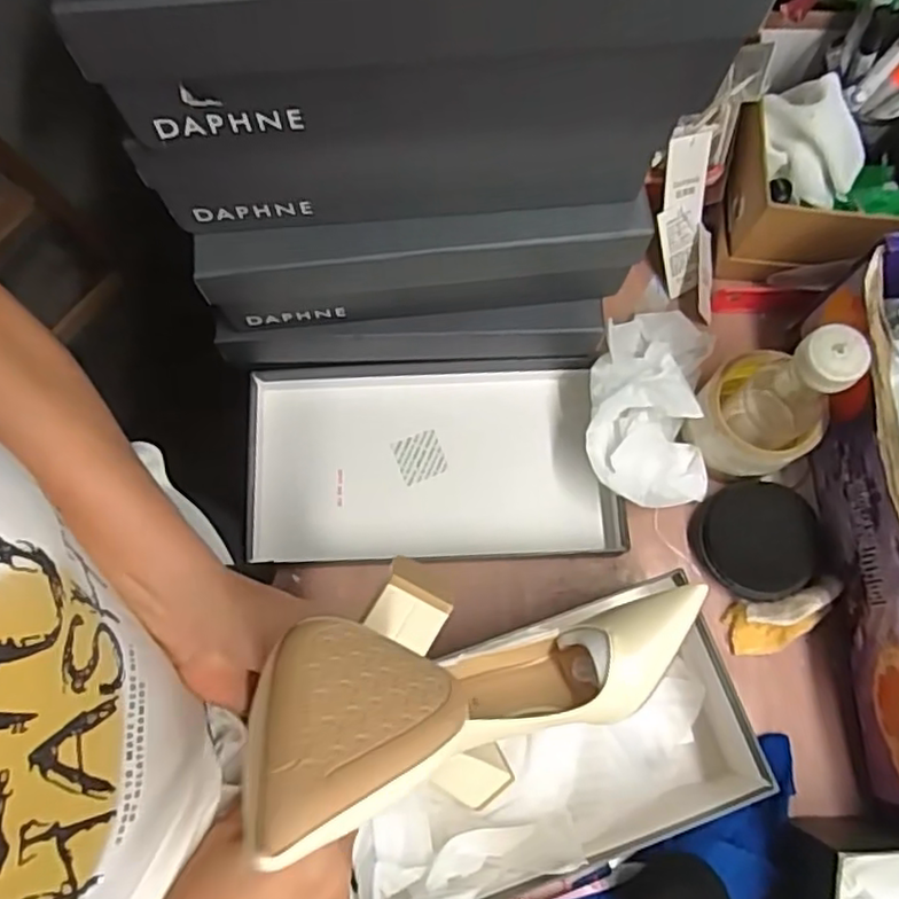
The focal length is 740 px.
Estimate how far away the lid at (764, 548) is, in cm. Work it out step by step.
Edges: (687, 542), (824, 542)
Actual span ~ 10.9 cm
Span in pixels = 824 - 687 = 137 px
Distance = focal length * actual span / span in pixels = 740 * 10.9 / 137 = 58.9 cm
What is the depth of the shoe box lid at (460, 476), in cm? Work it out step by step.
Edges: (249, 519), (623, 510)
Actual span ~ 31.4 cm
Span in pixels = sqrt((623 - 249)**2 + (519 - 510)**2) = 374 px
Distance = focal length * actual span / span in pixels = 740 * 31.4 / 374 = 62.1 cm
